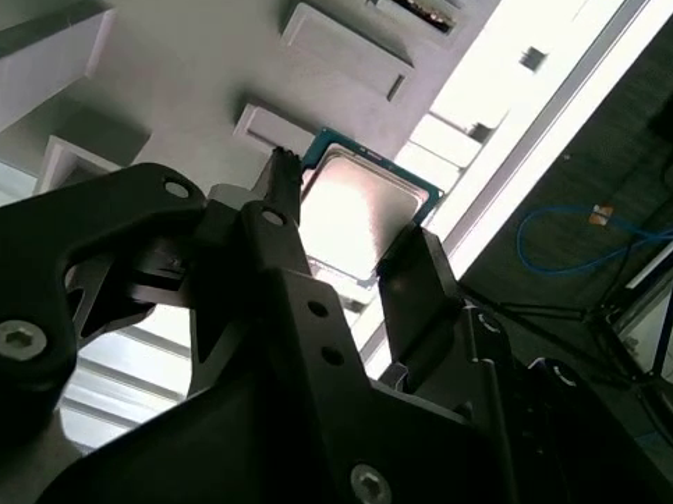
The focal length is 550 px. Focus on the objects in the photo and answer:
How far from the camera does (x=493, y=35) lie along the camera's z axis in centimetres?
24.9

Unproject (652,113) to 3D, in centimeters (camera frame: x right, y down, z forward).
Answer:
(64.8, -28.4, 115.5)

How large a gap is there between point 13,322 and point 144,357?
0.962 ft

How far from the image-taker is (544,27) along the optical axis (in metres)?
0.249

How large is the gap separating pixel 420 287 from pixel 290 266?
0.171 ft

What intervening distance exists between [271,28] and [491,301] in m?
1.168

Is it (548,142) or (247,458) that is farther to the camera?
(548,142)

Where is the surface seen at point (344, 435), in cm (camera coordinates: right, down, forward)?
(0.1, 2.3, 6.9)

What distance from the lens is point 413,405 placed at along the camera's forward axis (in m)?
0.088

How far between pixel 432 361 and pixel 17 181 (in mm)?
247

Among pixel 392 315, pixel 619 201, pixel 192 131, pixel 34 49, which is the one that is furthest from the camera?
pixel 619 201

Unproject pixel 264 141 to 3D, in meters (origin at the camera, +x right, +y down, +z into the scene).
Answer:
(-0.034, -0.051, 0.254)

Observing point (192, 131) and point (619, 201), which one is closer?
point (192, 131)

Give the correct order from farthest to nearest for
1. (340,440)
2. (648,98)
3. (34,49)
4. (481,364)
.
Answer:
(648,98) > (34,49) > (481,364) > (340,440)

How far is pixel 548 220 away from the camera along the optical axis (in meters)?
1.282

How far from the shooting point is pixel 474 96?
264 millimetres

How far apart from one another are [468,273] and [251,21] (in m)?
1.181

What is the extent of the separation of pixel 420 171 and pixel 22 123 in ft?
0.639

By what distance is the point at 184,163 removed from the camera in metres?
0.268

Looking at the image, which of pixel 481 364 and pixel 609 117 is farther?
pixel 609 117

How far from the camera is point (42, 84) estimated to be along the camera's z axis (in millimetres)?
190

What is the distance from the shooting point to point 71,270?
89 mm

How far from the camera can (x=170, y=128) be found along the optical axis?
25.8 cm
